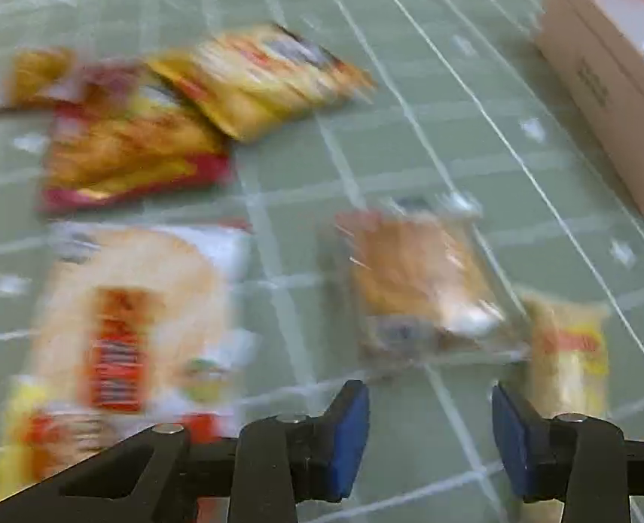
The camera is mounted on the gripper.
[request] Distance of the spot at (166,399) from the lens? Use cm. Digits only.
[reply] 18.0
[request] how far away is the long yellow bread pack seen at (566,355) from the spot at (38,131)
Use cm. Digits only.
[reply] 29.0
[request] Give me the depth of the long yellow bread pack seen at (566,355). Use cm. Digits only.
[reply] 18.9
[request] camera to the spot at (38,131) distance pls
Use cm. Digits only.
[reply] 28.7
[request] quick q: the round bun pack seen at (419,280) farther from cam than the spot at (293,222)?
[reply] No.
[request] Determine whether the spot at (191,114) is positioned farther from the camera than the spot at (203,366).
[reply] Yes.
